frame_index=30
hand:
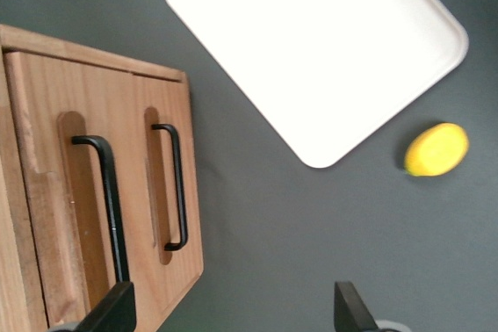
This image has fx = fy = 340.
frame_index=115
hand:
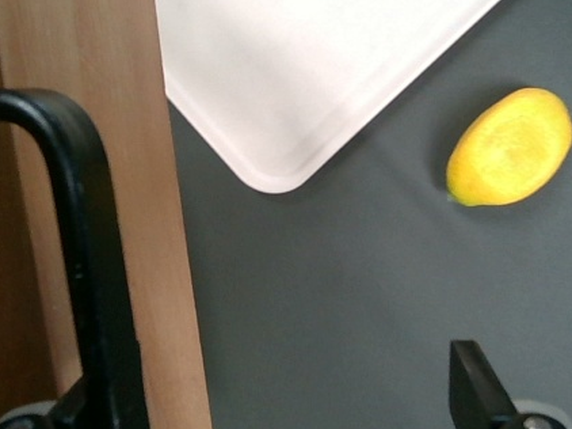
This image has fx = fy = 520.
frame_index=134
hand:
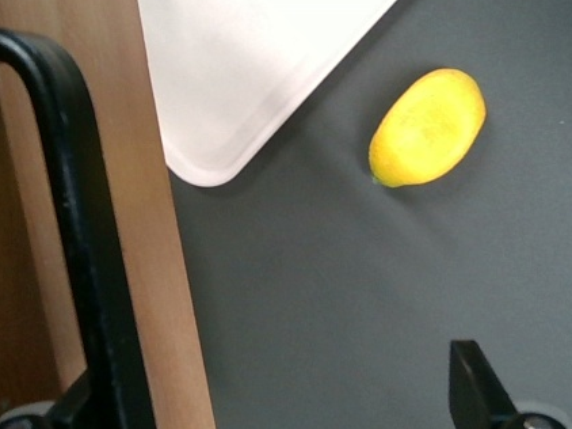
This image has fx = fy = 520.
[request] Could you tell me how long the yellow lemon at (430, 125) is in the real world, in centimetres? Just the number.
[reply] 8.8
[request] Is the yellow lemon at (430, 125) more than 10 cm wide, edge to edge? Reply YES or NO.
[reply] NO.
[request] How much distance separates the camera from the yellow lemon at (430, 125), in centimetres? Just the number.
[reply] 32.3
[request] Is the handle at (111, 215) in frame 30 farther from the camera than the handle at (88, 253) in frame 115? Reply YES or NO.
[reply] YES.
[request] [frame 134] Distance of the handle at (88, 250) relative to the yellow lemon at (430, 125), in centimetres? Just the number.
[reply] 24.7
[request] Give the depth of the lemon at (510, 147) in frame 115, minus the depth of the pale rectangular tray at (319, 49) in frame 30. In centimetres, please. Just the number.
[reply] -17.5
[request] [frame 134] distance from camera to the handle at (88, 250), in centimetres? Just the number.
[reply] 10.9
